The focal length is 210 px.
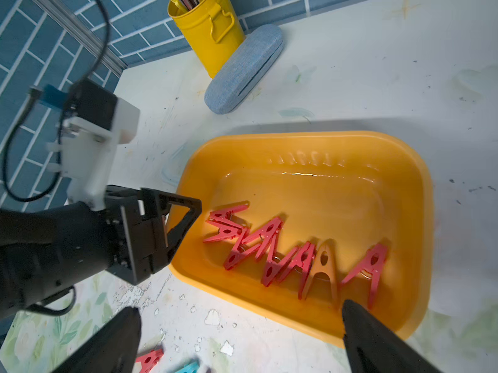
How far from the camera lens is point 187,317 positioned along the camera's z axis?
0.269m

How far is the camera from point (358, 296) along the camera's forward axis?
210 mm

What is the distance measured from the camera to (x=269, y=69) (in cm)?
36.7

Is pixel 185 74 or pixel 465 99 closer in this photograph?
pixel 465 99

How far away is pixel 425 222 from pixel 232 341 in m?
0.220

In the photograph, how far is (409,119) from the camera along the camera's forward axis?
254 millimetres

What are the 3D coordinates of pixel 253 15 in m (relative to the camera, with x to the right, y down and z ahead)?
(0.007, -0.308, 0.418)

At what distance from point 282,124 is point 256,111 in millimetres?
56

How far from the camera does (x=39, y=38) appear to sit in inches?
18.37

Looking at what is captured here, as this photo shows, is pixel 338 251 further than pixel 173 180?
No

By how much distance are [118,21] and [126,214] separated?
0.559 meters

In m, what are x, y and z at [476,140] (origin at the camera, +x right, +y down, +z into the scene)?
(0.221, -0.041, 0.224)

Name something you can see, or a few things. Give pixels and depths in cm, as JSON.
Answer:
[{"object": "tray", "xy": [288, 139], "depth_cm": 23.7}, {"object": "pegs", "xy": [270, 255], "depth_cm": 25.0}]

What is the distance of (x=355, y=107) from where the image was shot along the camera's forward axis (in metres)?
0.283

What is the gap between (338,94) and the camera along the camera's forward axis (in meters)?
0.300

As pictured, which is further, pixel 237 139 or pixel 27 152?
pixel 27 152

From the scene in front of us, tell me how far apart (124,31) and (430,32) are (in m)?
0.601

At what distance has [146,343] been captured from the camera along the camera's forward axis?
0.279m
